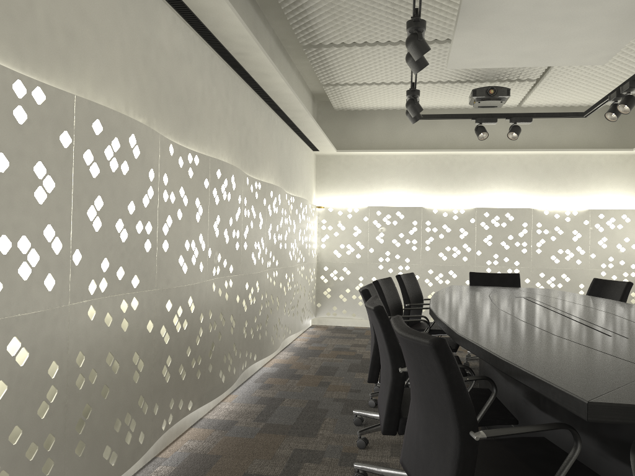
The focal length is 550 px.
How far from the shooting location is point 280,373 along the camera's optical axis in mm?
4058

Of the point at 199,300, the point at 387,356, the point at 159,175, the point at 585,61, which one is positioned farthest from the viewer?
the point at 585,61

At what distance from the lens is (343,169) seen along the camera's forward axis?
256 inches

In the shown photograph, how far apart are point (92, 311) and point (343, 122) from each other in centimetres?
499

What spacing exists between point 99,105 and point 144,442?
1.31 meters

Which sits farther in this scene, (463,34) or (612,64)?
(612,64)

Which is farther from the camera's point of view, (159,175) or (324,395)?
(324,395)

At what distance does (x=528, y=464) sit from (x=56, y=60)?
5.93 feet

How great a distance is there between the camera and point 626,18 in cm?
281

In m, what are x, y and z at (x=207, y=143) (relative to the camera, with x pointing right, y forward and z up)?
(-0.60, 3.01, 0.52)

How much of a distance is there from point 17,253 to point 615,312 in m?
2.63

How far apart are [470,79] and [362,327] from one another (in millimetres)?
2997

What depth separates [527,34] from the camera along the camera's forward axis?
305 centimetres

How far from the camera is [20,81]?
1.50 metres

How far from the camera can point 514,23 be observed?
2.91 metres

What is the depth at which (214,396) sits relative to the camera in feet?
9.81

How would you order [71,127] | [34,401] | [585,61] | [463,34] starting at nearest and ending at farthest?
[34,401] < [71,127] < [463,34] < [585,61]

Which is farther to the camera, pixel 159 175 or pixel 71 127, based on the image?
pixel 159 175

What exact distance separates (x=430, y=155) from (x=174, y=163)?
4.38 m

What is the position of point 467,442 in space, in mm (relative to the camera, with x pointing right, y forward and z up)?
(341, 1253, -467)

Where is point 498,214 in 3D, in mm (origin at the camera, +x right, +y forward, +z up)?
(1995, 6070, 257)

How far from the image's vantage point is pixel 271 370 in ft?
13.6

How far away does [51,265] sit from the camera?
1599 mm
